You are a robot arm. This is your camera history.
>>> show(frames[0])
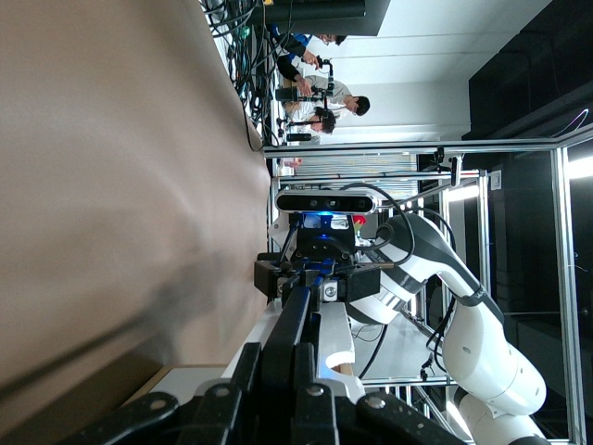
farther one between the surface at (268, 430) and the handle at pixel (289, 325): the handle at pixel (289, 325)
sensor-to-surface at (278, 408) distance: 127 mm
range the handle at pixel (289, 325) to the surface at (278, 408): 44 mm
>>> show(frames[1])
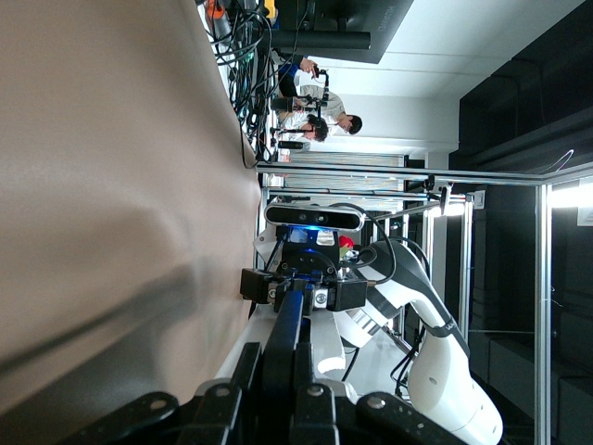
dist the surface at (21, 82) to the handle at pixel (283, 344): 201 mm
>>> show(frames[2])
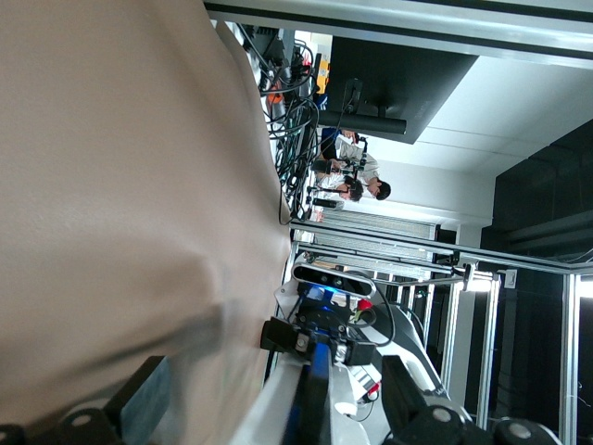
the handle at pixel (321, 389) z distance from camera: 245 mm
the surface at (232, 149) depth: 525 mm
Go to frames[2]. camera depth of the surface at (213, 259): 524 mm
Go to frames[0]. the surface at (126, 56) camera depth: 345 mm
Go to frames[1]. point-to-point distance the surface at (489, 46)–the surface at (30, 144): 4444 mm
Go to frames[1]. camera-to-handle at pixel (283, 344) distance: 151 mm
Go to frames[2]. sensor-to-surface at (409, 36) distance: 330 mm
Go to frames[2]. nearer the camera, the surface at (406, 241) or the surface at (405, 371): the surface at (405, 371)
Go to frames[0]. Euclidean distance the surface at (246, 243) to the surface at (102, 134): 677 mm
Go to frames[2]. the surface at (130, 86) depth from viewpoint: 252 mm
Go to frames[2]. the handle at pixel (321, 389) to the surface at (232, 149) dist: 376 mm
